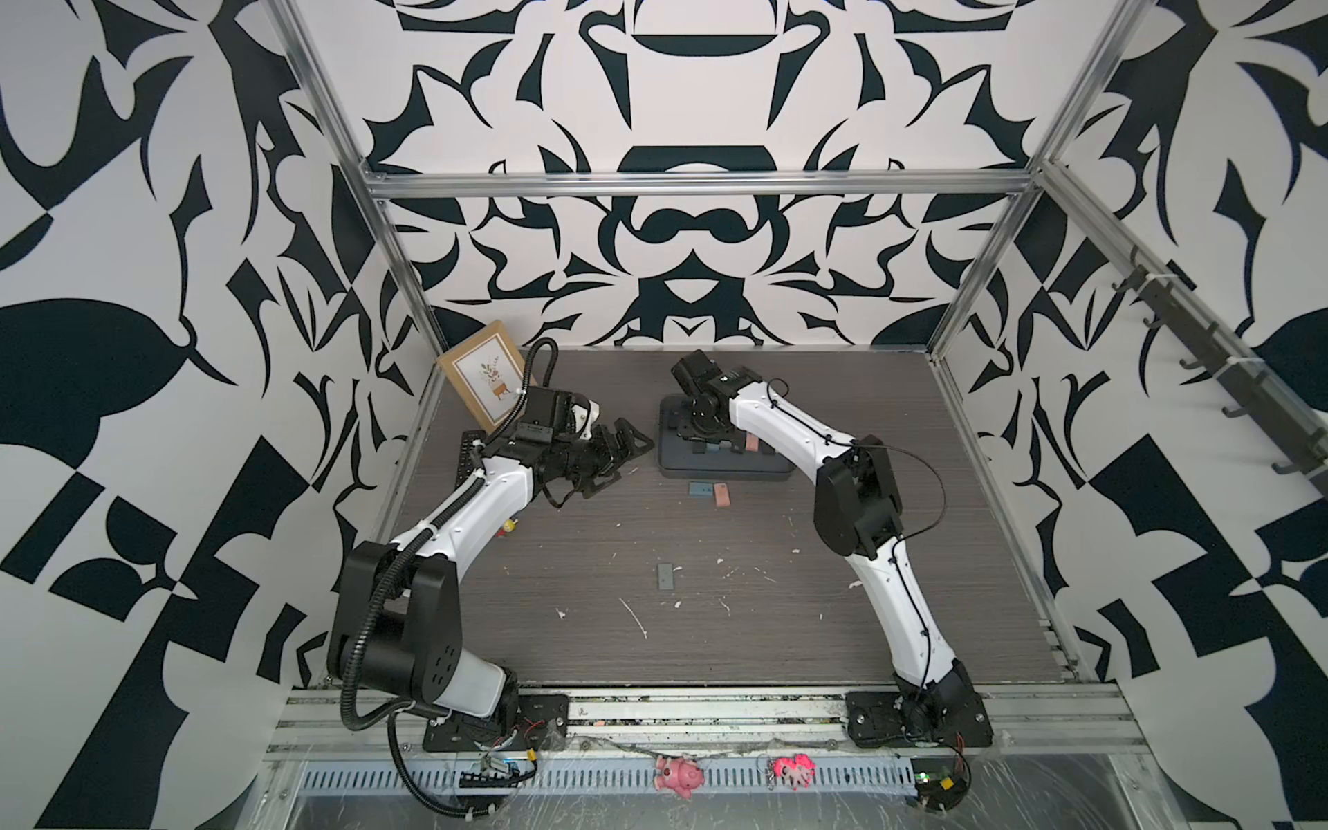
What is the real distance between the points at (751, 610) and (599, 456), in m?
0.363
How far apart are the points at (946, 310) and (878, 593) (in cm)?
79.8
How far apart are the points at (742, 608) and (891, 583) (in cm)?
29.3
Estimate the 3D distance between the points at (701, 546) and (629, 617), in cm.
17.0
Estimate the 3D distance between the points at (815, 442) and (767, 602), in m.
0.364
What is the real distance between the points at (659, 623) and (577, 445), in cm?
32.9
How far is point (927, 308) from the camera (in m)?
1.182
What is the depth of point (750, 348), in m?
1.277
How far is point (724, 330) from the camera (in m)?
1.239
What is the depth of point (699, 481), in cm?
100.2
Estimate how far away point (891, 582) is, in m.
0.639
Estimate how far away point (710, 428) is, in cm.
86.8
